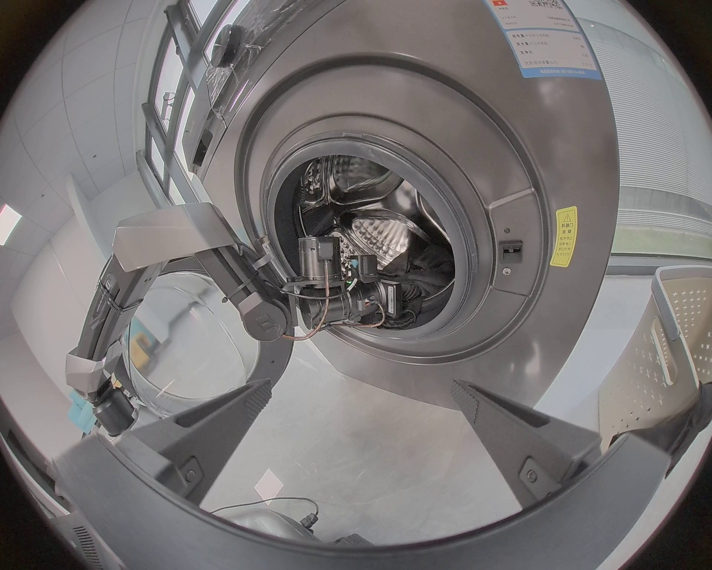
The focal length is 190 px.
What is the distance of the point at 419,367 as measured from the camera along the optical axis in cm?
34.8

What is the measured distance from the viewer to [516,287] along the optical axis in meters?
0.162

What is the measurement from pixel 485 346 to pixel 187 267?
1.646 ft

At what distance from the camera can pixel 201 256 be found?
0.181 m

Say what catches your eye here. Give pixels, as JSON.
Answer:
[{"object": "basket", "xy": [668, 350]}]

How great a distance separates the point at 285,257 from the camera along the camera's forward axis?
1.127 feet

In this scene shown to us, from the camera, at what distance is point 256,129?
184mm

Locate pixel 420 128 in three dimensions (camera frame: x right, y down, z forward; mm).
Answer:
(51, -125, 123)

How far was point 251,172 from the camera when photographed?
24.2cm

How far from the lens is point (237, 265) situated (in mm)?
206

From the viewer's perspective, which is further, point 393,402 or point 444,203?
point 393,402

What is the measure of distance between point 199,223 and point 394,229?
453 mm

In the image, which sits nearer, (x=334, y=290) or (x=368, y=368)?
(x=334, y=290)

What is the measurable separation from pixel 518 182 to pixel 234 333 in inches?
16.57

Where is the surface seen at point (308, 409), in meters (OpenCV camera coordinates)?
(-0.169, 0.442, 0.597)

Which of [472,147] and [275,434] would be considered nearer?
[472,147]

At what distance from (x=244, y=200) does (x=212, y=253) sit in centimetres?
15.9

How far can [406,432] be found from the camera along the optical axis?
0.430 meters
